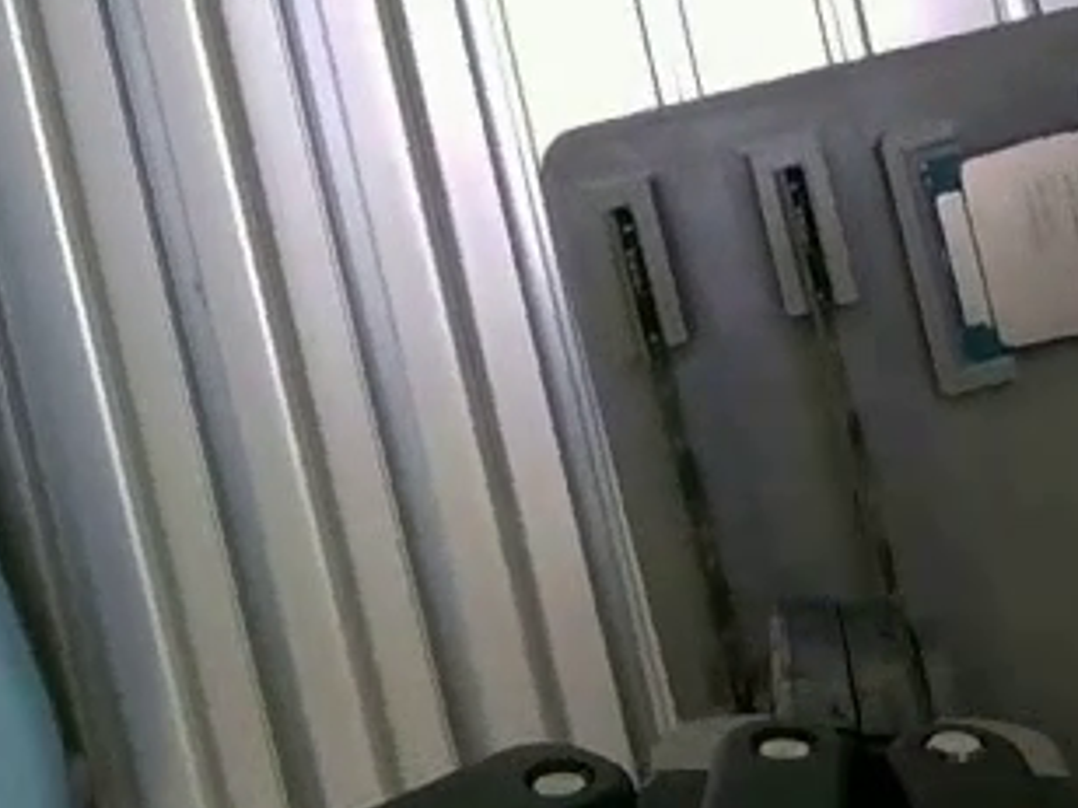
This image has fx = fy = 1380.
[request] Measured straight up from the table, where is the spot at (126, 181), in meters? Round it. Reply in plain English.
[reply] It's 0.00 m up.
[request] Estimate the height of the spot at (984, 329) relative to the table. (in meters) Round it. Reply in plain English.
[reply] Its height is 0.02 m.
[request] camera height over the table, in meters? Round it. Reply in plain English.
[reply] It's 0.31 m up.
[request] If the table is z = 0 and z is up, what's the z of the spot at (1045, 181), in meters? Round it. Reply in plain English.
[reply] Its height is 0.02 m.
